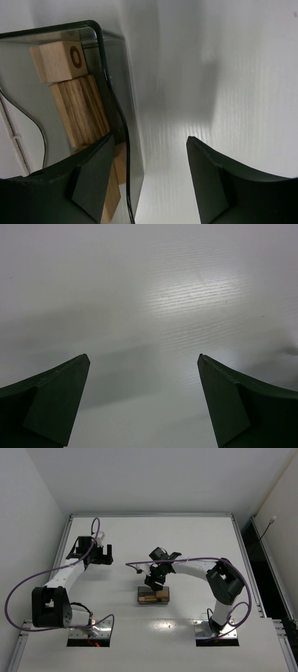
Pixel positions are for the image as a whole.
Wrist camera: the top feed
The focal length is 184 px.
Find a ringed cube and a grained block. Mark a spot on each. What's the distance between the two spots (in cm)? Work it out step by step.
Ringed cube: at (58, 60), depth ≈ 14.2 cm
Grained block: at (81, 114), depth ≈ 15.4 cm
Difference across the image ≈ 4.4 cm
Depth difference = 15.4 - 14.2 = 1.2 cm
Straight-line distance = √(difference across the image² + depth difference²) = √(4.4² + 1.2²) = 4.6 cm
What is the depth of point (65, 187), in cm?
6.8
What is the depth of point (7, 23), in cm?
16.9
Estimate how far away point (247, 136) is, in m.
0.18
